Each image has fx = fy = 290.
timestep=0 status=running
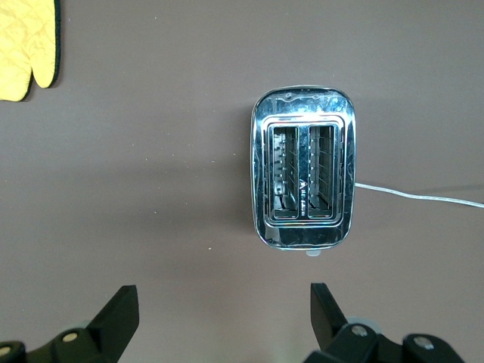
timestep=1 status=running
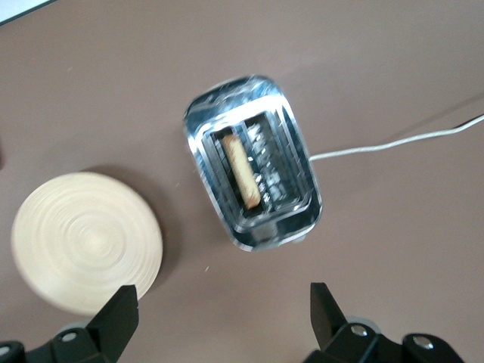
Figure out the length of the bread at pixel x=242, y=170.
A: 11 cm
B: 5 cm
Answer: A
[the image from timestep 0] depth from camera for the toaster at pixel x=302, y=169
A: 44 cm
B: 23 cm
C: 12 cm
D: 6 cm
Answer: A
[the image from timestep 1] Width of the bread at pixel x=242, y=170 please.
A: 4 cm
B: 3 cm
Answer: B
